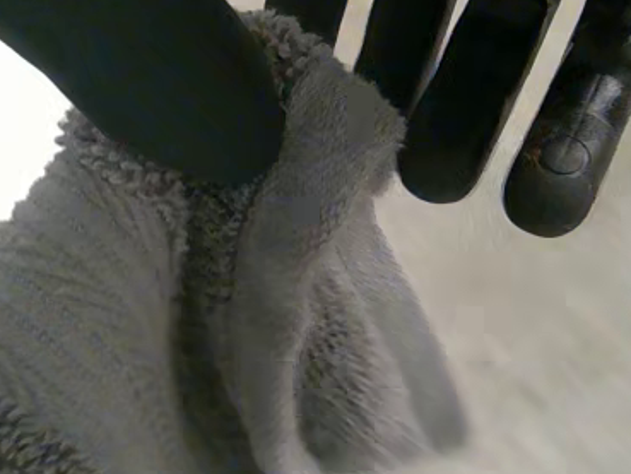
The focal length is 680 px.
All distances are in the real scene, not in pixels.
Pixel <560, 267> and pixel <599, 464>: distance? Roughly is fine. approx 17 centimetres
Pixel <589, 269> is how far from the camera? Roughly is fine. About 58 centimetres from the camera.
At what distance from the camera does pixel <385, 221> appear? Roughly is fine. I'd say 67 centimetres.
